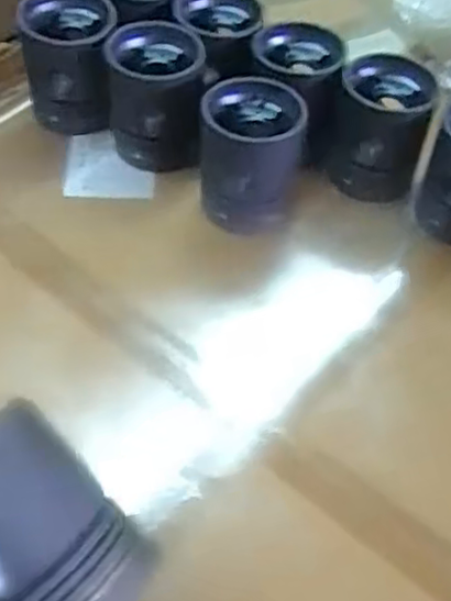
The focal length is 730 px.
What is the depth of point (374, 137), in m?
0.68
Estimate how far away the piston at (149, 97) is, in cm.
72.6
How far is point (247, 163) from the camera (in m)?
0.64
